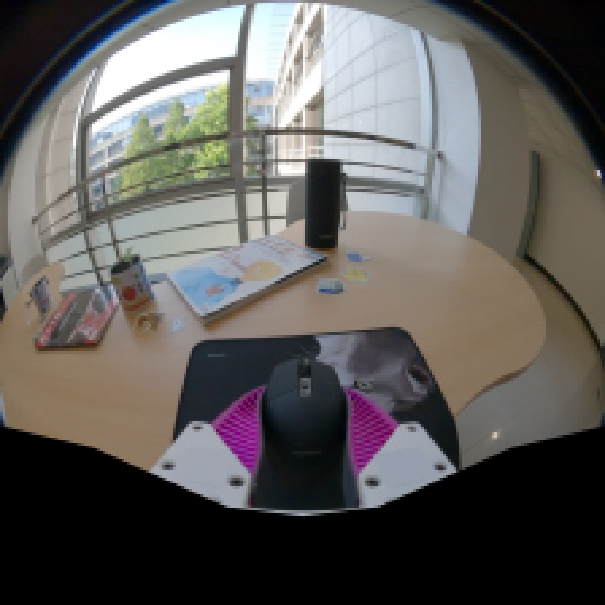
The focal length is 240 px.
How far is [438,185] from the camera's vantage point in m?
1.516

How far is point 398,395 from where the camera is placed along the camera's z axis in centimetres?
23.2

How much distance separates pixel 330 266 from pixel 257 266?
14.6 centimetres

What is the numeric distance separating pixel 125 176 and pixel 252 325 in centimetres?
182.0

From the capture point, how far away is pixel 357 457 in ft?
0.259

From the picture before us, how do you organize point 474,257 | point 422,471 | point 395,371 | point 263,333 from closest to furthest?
point 422,471 < point 395,371 < point 263,333 < point 474,257

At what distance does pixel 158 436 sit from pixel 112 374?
13.2 cm

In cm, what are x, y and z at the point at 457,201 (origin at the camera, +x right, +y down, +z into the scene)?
(116.2, -75.4, 136.6)

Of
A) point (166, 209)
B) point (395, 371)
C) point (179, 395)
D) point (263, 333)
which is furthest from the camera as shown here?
point (166, 209)

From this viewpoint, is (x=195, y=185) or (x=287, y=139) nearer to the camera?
(x=287, y=139)

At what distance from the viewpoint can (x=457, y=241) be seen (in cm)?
66.2

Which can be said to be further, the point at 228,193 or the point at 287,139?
the point at 228,193

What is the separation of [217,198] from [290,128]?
27.97 inches

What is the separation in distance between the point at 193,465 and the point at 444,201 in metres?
2.054

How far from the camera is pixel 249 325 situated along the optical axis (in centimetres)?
33.0

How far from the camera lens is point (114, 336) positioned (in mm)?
293

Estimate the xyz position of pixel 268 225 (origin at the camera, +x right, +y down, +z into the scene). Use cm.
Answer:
(-24.4, -54.3, 161.6)

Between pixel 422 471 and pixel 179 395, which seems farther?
pixel 179 395

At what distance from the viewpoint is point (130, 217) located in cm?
138.3

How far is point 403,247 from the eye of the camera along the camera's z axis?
58.1cm

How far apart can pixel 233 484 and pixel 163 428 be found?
19.1 cm

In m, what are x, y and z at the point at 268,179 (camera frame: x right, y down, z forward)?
(-0.237, -0.846, 1.473)

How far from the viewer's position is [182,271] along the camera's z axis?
43.8cm
